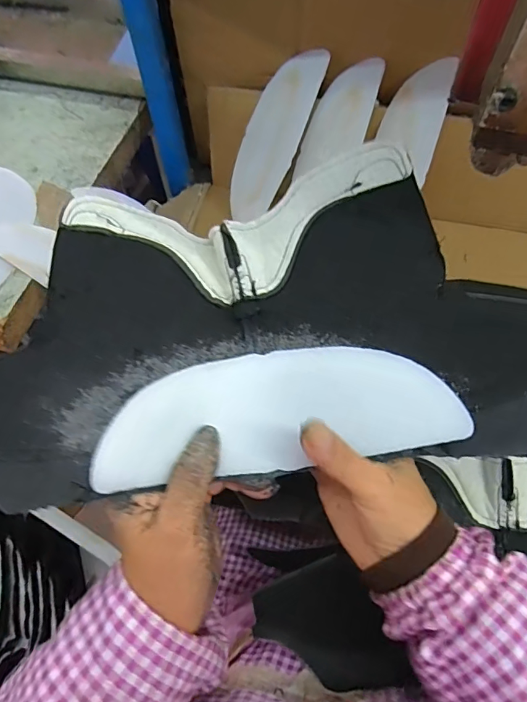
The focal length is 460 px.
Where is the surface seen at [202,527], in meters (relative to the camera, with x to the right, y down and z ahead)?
(-0.034, 0.097, 0.253)

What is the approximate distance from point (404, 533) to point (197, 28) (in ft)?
1.728

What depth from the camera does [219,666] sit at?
0.273 m

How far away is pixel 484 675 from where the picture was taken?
23.7cm

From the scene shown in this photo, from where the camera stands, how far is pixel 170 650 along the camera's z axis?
24.6 centimetres

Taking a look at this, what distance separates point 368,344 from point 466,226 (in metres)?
0.396

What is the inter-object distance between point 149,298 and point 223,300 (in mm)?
49

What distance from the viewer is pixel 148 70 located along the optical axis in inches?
19.46

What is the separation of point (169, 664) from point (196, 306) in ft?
0.667

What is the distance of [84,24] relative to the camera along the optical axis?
0.751 metres

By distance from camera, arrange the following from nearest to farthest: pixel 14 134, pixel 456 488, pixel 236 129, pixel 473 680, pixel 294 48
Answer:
pixel 473 680 → pixel 456 488 → pixel 294 48 → pixel 236 129 → pixel 14 134

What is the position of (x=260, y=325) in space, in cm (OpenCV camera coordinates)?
(-0.2, -1.7, 30.3)

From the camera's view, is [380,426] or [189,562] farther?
[380,426]

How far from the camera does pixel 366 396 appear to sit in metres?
0.279

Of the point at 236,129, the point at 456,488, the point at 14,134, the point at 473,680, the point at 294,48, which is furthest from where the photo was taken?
the point at 14,134

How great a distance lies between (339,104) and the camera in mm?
517

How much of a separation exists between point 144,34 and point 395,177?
12.88 inches

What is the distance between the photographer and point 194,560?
0.247 metres

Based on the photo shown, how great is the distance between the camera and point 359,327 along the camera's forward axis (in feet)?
0.952

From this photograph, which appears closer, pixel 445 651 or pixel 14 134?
pixel 445 651

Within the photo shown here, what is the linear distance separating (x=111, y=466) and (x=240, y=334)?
4.42 inches

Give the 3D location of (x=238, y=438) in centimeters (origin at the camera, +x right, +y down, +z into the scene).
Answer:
(-1.5, 5.3, 28.3)

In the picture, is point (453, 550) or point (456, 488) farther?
point (456, 488)
